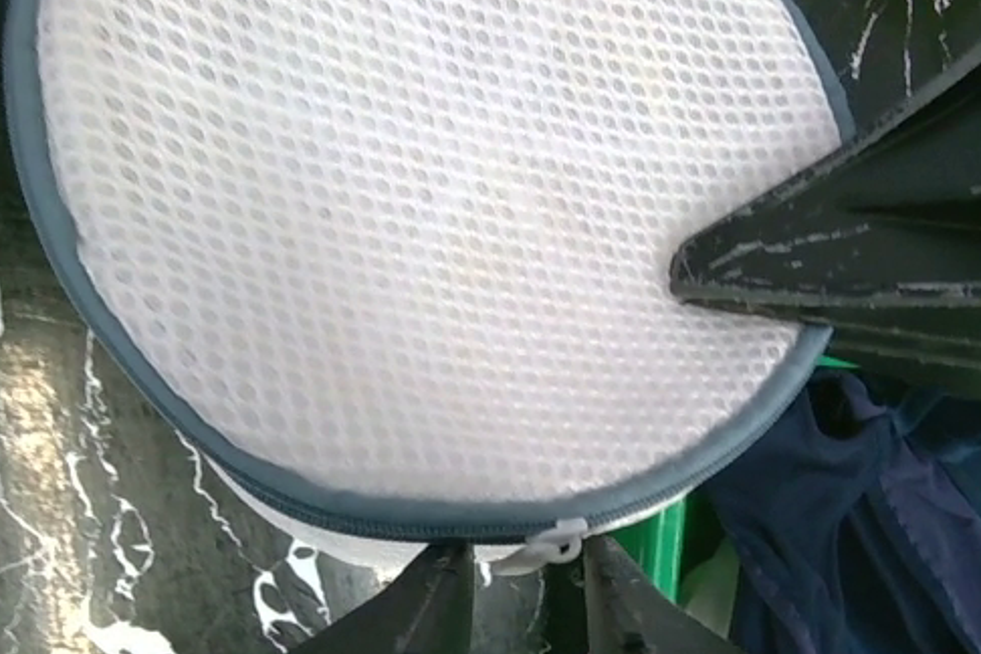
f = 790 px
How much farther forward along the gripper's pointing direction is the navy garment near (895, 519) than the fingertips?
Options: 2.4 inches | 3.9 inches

3.9 inches

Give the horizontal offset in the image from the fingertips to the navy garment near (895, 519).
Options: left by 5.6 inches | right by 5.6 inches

right by 5.6 inches

